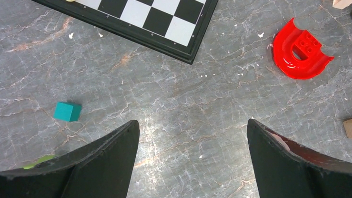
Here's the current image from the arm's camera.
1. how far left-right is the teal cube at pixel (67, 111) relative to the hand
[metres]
0.186m left.
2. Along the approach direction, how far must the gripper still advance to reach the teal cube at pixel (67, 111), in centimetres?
9.8cm.
